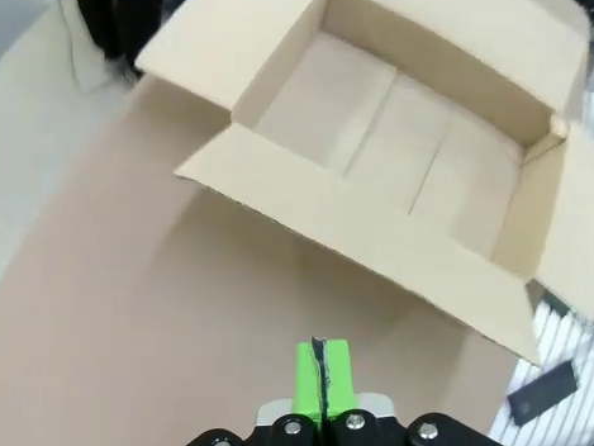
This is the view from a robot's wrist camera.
Estimate how far from the lens the point at (119, 31) is. Roughly is fine. Say it as you would aloud.
Answer: one hundred twenty-four centimetres
Determine whether the point at (375, 93) is positioned farther from the camera than the point at (62, 56).
Answer: nope
Using depth, how far is the open brown cardboard box @ (394, 146) from the point at (295, 66)? Roughly is fine. Say it as you would aloud.
Answer: seventeen centimetres
the depth at the open brown cardboard box @ (394, 146)? Roughly is fine. Say it as you would aloud.
Answer: fifty-seven centimetres
Camera distance of the point at (327, 46)? Roughly is fine. Say it as you would aloud.
Answer: sixty centimetres
How far is the point at (295, 66) from where the picture was taken? Roughly is fine. Say it as you would aloud.
Answer: fifty-eight centimetres
